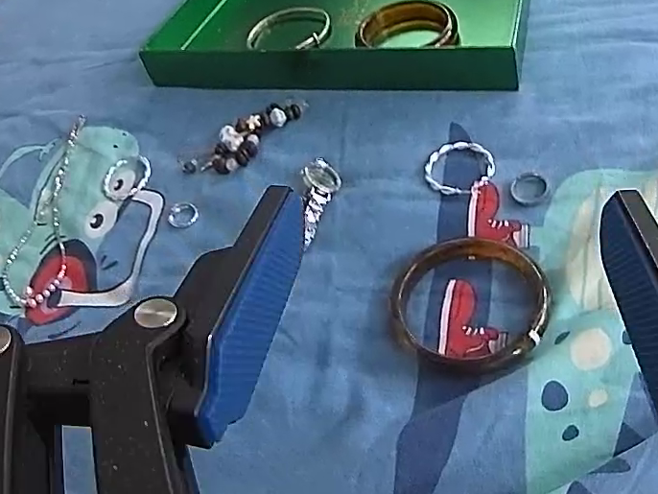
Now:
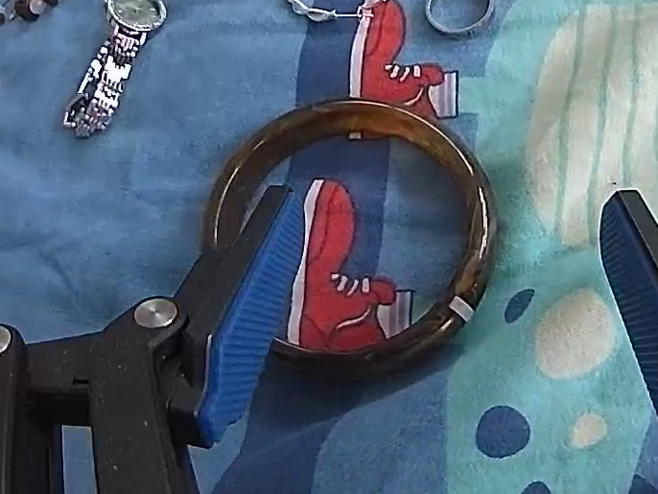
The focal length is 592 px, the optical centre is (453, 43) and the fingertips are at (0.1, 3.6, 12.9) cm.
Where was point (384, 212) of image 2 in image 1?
[491, 296]
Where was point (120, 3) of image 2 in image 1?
[310, 174]
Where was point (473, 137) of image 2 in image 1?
[538, 258]
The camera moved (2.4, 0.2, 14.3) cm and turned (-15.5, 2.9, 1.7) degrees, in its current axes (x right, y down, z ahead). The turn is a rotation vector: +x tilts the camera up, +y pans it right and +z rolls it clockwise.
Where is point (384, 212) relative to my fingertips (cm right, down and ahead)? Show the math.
In image 1: (491, 296)
Lens distortion: too large to triangulate
Depth by eye ≈ 14.5 cm
Right of the camera ≈ -1.7 cm
Down from the camera ≈ 4.3 cm
Offset = (right, down, depth) - fingertips = (-1.7, 4.3, 14.5) - (0.1, 3.6, 12.9) = (-1.8, 0.7, 1.6) cm
Between the fingers? maybe
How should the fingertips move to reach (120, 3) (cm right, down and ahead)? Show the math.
In image 1: (310, 174)
Lens distortion: too large to triangulate
Depth by eye ≈ 19.2 cm
Right of the camera ≈ -12.2 cm
Down from the camera ≈ -1.5 cm
Offset = (right, down, depth) - fingertips = (-12.2, -1.5, 19.2) - (0.1, 3.6, 12.9) = (-12.3, -5.1, 6.3) cm
Between the fingers? no
